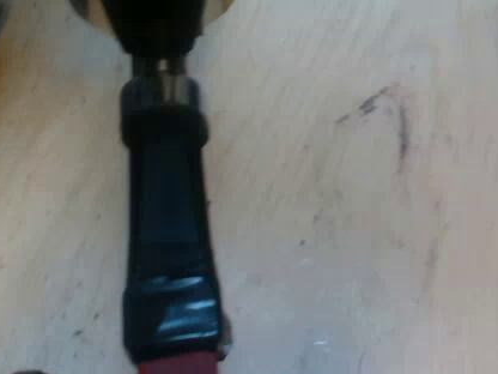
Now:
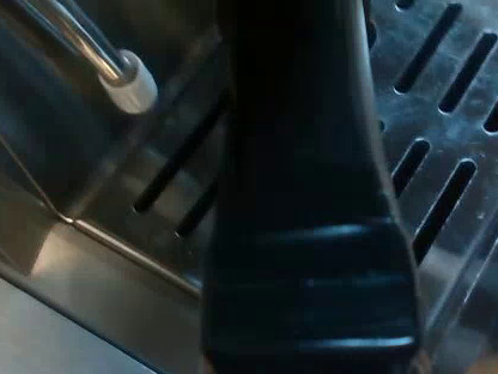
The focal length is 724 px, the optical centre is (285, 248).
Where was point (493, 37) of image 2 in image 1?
out of view
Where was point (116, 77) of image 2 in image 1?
out of view
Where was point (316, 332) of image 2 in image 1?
moved
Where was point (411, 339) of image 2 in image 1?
on the gripper
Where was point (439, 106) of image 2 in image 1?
out of view
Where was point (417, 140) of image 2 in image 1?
out of view
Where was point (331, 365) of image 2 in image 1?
moved
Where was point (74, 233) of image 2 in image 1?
out of view
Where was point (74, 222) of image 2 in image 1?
out of view
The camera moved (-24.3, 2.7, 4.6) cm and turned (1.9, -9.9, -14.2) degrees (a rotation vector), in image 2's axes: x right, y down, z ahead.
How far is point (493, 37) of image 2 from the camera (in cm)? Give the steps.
In image 1: out of view, so can't triangulate
Depth by eye ~ 24.5 cm
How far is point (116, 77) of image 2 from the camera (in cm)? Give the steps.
In image 1: out of view, so can't triangulate
Depth by eye ~ 19.9 cm
